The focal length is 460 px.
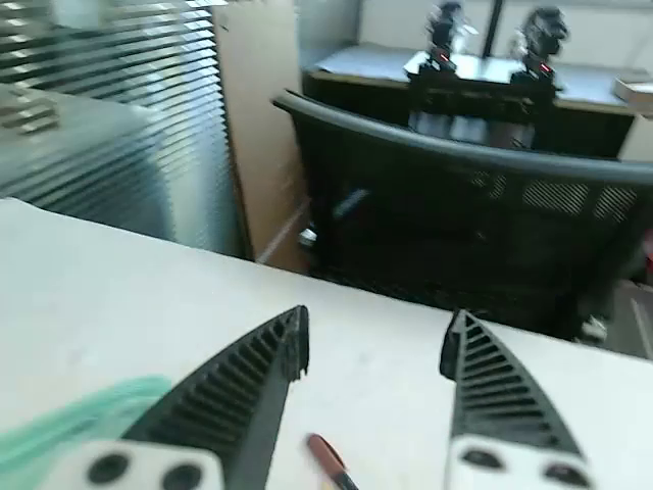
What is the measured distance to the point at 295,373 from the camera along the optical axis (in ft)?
0.405

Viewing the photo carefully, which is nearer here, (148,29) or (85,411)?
(85,411)

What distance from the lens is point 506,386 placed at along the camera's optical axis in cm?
9.7

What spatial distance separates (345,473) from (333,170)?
0.376m

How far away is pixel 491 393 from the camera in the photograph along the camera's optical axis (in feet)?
0.311

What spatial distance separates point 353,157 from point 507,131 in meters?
0.773

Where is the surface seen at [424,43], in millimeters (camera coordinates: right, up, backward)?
(332, 765, -1749)

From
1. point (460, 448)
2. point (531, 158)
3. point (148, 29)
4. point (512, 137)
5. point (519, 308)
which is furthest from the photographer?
point (512, 137)

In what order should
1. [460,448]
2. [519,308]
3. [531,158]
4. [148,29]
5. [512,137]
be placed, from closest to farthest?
[460,448], [531,158], [519,308], [148,29], [512,137]

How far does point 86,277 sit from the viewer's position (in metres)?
0.550

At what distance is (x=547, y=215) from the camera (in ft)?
1.751

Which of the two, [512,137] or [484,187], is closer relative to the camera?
[484,187]

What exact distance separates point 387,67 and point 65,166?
1.047m

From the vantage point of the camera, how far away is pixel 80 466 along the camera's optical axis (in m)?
0.074

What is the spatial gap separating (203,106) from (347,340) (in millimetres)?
799

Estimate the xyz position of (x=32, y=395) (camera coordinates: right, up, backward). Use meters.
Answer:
(-0.270, -0.133, -0.408)

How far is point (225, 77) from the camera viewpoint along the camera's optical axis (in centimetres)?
102.1

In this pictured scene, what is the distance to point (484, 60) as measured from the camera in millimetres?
1291

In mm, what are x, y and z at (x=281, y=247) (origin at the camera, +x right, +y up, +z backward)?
(-177, -7, -1442)

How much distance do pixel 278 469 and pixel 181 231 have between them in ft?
2.788

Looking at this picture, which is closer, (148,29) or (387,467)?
(387,467)

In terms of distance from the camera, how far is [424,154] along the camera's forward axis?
50.4cm

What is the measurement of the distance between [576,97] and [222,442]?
4.893 feet
